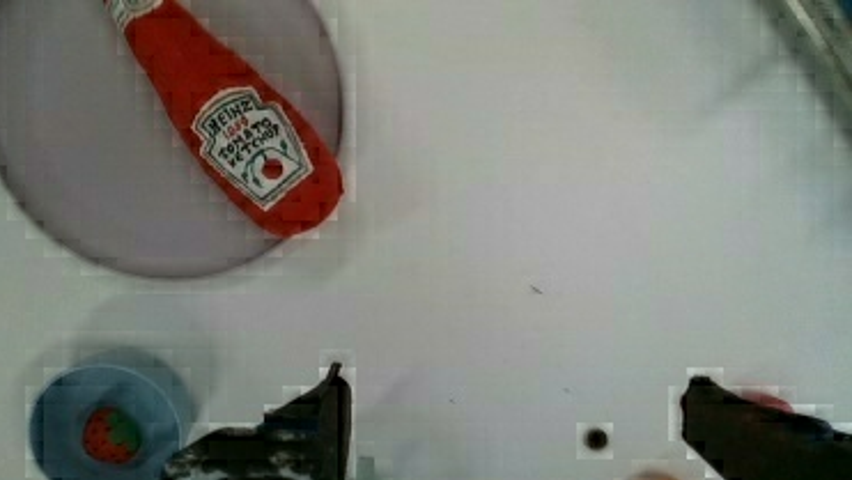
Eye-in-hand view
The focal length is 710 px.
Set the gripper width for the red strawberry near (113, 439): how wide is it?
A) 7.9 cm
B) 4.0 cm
B
